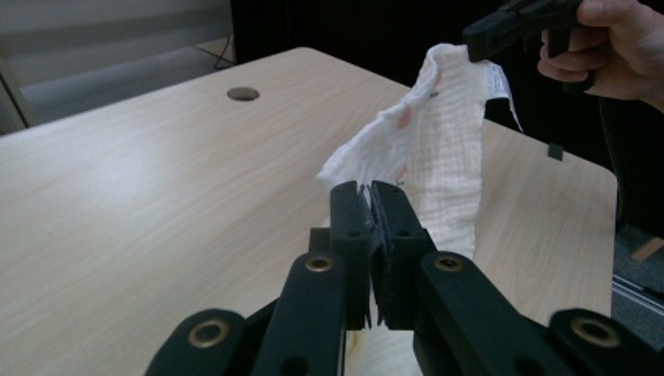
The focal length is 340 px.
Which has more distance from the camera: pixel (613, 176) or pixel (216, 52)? pixel (216, 52)
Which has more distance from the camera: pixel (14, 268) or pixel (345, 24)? pixel (345, 24)
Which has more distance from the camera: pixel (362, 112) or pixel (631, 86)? pixel (362, 112)
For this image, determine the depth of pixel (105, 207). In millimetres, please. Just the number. 320
